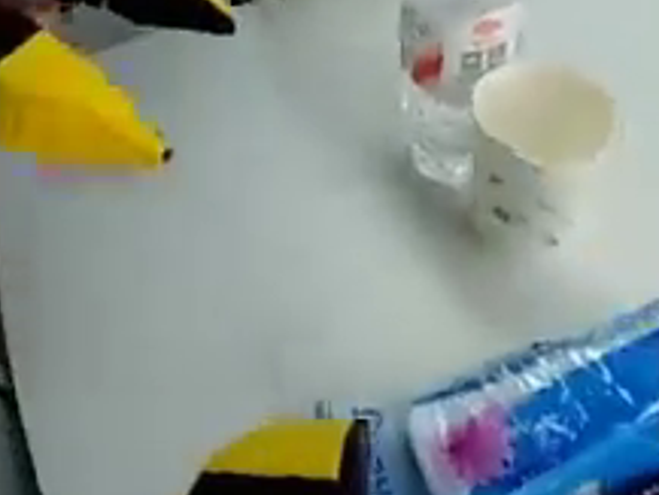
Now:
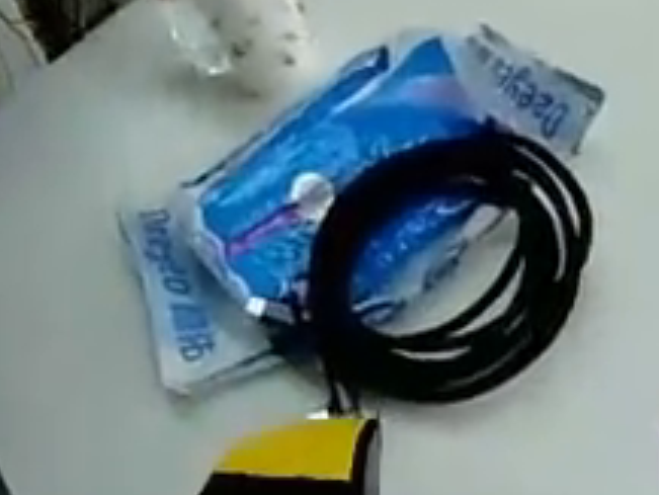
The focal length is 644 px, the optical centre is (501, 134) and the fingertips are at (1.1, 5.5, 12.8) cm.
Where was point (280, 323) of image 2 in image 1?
out of view
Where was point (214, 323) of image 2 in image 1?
out of view
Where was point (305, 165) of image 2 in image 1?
[595, 465]
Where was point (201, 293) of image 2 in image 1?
out of view
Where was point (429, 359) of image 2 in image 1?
out of view
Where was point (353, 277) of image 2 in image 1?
out of view
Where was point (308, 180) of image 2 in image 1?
[593, 486]
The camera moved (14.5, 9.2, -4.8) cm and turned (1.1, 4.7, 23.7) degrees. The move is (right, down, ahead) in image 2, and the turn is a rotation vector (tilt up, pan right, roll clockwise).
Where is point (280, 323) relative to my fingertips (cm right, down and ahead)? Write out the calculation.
Same point in image 1: out of view, so can't triangulate
Depth by eye ≈ 22.2 cm
Right of the camera ≈ -8.2 cm
Down from the camera ≈ 7.1 cm
Offset = (right, down, depth) - fingertips = (-8.2, 7.1, 22.2) - (1.1, 5.5, 12.8) = (-9.3, 1.6, 9.4) cm
Between the fingers? no
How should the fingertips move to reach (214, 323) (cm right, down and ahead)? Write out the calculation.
Same point in image 1: out of view, so can't triangulate
Depth by eye ≈ 23.4 cm
Right of the camera ≈ -11.6 cm
Down from the camera ≈ 7.7 cm
Offset = (right, down, depth) - fingertips = (-11.6, 7.7, 23.4) - (1.1, 5.5, 12.8) = (-12.7, 2.2, 10.6) cm
Between the fingers? no
